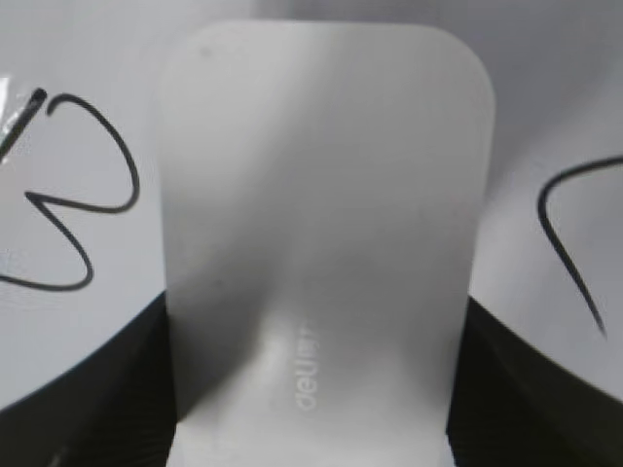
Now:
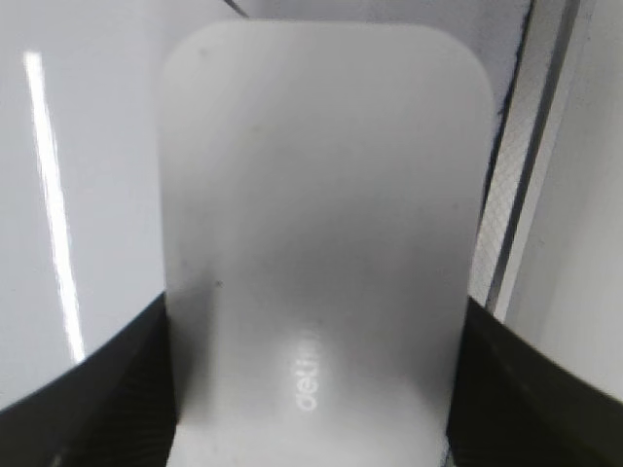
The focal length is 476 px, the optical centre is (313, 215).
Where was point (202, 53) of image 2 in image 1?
moved
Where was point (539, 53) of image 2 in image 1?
out of view
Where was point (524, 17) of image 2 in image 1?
out of view
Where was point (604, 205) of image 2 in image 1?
out of view
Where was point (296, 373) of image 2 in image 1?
moved
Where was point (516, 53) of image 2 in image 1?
out of view
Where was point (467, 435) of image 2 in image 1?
on the gripper
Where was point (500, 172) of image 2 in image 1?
out of view
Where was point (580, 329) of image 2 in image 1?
out of view
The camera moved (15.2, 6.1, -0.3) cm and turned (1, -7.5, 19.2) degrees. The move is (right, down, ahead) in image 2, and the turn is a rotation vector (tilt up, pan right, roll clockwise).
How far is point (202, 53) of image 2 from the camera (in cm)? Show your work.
Match in image 1: it moved, so can't triangulate
Estimated depth ~ 8.5 cm
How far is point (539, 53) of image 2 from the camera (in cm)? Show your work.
Match in image 1: out of view, so can't triangulate
Estimated depth ~ 15.2 cm
